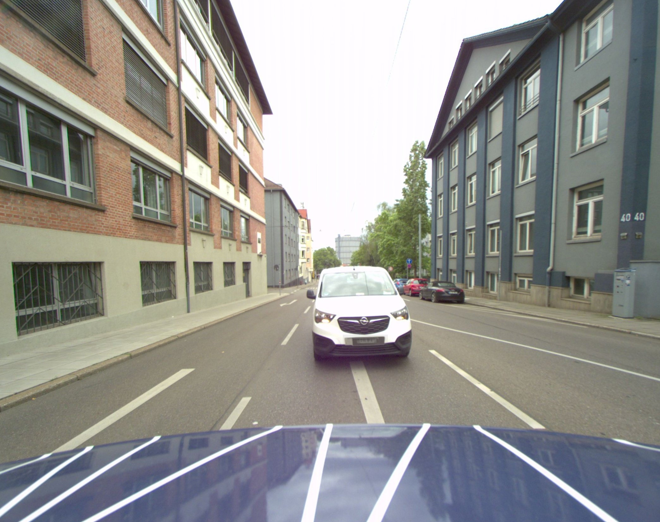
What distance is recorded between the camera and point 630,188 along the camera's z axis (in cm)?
1004

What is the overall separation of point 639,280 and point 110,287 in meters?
16.9

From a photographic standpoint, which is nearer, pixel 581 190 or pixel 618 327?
pixel 618 327

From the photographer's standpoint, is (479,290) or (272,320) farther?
(479,290)

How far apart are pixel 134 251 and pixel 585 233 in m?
17.6

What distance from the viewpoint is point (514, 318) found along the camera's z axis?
38.5 feet

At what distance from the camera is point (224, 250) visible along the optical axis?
1748 centimetres

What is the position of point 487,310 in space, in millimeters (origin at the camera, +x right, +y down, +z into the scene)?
(8060, 2535, 14608)

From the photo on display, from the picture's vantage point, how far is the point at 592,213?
12.0 m

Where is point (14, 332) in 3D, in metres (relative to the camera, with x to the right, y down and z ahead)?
(-6.52, 1.49, 5.84)

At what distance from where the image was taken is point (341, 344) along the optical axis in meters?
4.50

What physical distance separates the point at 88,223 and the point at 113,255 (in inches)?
44.2

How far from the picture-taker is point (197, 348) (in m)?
7.30

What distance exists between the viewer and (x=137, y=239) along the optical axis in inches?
385

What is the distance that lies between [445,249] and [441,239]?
7.23ft

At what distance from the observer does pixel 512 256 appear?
54.1 feet

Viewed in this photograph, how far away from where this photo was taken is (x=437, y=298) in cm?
1691

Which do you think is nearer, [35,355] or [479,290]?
[35,355]

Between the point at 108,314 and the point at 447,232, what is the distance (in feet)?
80.3

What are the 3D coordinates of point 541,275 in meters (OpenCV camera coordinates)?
(10.40, 0.74, 14.12)

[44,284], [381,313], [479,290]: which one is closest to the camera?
[381,313]

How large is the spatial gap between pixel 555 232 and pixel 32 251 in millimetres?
18406

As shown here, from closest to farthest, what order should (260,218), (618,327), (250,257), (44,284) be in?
(44,284)
(618,327)
(250,257)
(260,218)
